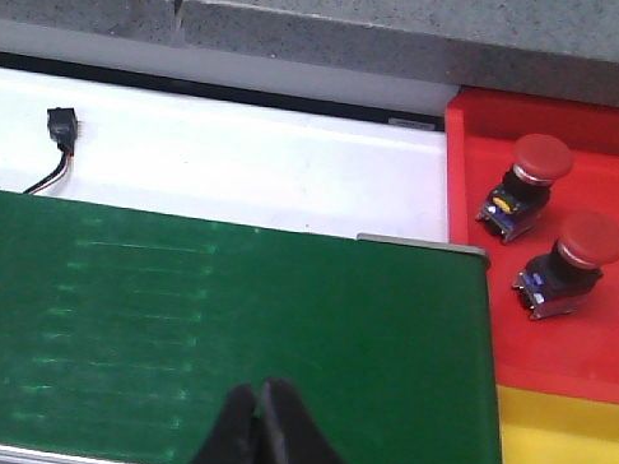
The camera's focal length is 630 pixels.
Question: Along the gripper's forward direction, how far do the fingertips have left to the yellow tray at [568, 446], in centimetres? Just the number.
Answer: 21.5

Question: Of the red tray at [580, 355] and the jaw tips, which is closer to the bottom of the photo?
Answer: the jaw tips

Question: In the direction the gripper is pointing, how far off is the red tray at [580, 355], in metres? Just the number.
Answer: 0.265

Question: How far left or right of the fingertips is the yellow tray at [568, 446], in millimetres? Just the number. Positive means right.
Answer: 180

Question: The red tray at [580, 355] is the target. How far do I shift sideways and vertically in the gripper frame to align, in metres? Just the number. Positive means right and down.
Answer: (0.204, 0.129)

